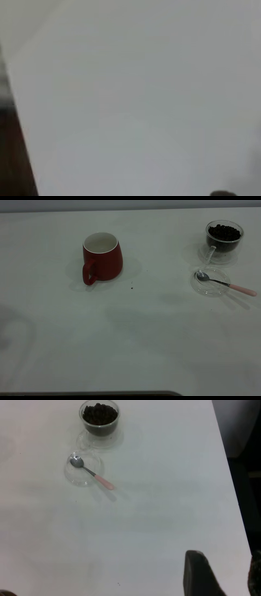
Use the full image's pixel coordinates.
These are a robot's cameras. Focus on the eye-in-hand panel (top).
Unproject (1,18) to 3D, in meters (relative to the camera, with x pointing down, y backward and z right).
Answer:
(-0.120, -0.692, -0.194)

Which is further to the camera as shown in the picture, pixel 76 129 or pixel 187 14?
pixel 76 129

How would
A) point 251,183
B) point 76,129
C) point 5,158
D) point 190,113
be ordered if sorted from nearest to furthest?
point 251,183 < point 190,113 < point 76,129 < point 5,158

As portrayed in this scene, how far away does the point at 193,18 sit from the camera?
22.01 inches

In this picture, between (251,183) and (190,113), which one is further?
(190,113)

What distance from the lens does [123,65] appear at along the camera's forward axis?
23.54 inches

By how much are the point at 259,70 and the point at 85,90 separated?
24.0 centimetres

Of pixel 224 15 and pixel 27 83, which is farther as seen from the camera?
pixel 27 83

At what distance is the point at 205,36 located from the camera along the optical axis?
1.809 feet

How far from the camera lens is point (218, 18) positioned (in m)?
0.546

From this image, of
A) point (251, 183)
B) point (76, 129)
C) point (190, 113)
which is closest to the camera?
point (251, 183)

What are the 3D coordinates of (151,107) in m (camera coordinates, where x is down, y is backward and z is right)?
(0.012, -0.577, 0.027)

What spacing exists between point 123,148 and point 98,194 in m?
0.075

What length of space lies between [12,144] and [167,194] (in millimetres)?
1603

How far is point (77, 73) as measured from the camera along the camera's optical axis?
62.9cm

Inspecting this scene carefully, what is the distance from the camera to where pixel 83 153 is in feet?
2.026

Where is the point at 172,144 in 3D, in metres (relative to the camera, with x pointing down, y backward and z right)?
(0.060, -0.562, 0.053)

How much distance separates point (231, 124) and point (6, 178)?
1.712m

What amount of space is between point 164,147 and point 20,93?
24.2 cm

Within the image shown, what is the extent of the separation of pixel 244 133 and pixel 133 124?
148 millimetres

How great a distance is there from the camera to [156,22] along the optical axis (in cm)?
58.1

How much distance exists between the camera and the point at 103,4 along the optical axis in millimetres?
616

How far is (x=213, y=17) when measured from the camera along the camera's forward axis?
548mm
